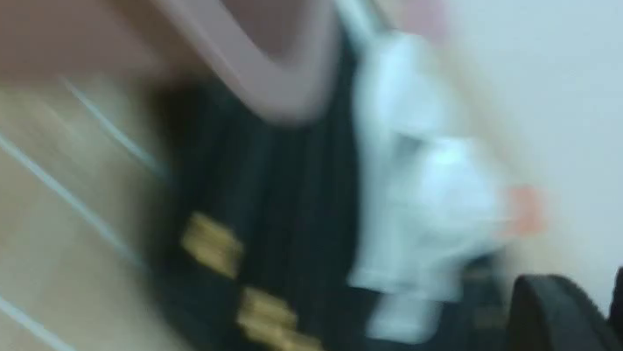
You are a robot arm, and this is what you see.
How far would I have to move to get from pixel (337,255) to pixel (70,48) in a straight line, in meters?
roughly 0.220 m
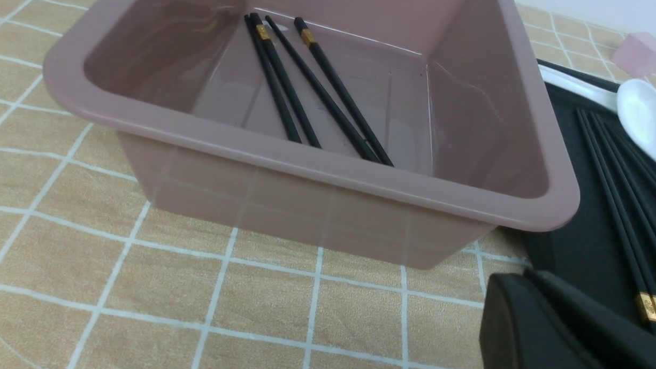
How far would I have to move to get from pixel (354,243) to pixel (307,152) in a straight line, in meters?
roughly 0.087 m
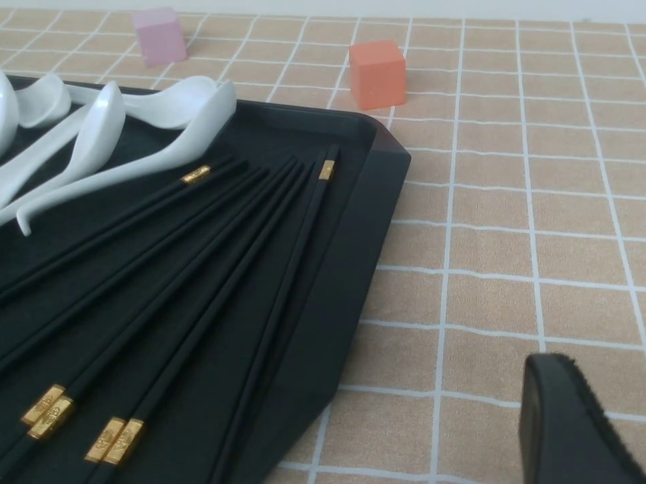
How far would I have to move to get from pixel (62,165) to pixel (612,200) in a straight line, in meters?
roughly 0.372 m
